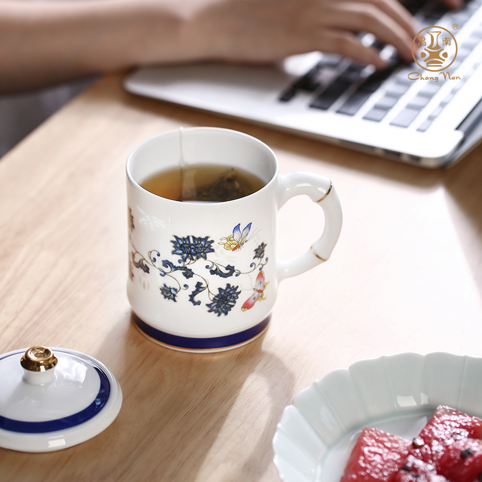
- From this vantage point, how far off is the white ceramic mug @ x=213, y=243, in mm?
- 445 mm.
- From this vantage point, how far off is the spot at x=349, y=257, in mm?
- 562 mm.
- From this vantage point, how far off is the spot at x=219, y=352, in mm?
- 487 mm.
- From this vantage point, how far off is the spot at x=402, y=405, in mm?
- 438 mm.
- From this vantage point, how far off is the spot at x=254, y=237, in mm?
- 456 mm.
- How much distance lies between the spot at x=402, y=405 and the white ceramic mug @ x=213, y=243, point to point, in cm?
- 13.0 cm.
